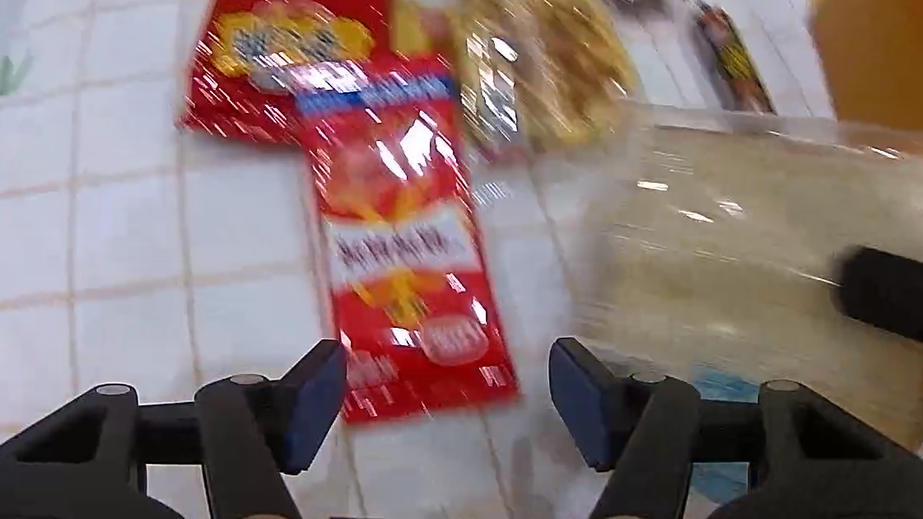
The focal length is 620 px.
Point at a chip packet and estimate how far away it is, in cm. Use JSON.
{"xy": [403, 259], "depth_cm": 21.4}
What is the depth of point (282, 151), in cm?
23.8
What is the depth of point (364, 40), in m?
0.24
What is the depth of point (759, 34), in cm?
33.2
